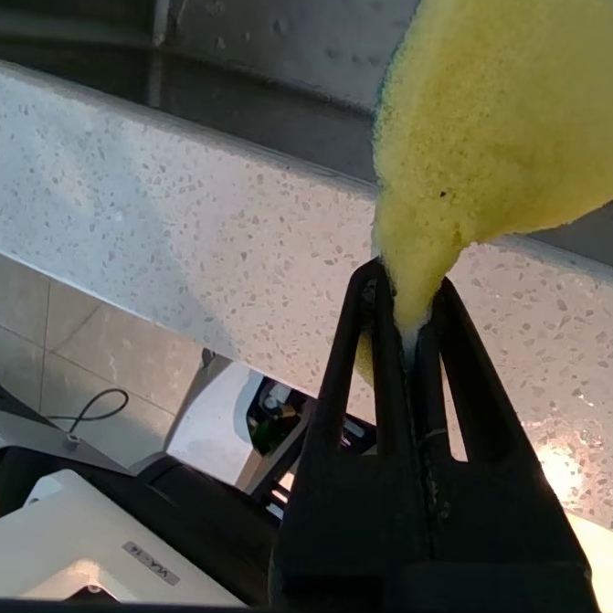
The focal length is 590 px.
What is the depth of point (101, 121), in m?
0.281
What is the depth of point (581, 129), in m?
0.108
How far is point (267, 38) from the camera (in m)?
0.471
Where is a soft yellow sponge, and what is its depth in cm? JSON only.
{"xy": [526, 121], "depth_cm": 10.5}
